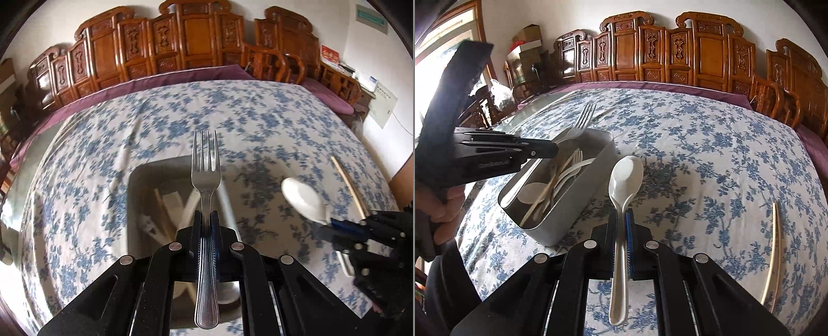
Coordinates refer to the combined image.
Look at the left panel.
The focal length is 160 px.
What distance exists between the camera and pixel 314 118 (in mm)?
393

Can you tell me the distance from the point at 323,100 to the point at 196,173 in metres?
1.023

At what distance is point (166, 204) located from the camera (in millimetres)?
214

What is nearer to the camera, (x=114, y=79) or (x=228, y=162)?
(x=228, y=162)

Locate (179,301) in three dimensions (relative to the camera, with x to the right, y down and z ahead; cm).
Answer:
(-3.3, 15.3, 14.8)

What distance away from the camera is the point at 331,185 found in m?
0.249

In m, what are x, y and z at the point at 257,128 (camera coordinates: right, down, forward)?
(0.117, -0.108, 0.342)

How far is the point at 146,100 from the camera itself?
0.439 m

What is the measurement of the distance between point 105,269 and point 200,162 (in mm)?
208

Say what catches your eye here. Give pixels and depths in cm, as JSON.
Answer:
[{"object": "metal fork", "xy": [205, 181], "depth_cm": 14.6}, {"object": "blue-flowered tablecloth", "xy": [103, 145], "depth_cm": 32.3}, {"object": "grey bin", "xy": [137, 196], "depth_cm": 20.4}, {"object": "white spoon", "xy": [303, 197], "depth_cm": 13.2}]

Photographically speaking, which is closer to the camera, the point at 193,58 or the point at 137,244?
the point at 137,244

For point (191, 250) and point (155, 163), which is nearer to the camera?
point (191, 250)

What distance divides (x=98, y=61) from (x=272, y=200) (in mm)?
1386

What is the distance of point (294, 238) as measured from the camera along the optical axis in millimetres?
197

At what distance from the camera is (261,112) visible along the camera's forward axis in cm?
38.8

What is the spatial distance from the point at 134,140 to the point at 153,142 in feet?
0.158

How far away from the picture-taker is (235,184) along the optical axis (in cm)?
25.5

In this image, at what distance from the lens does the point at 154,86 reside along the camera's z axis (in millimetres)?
774
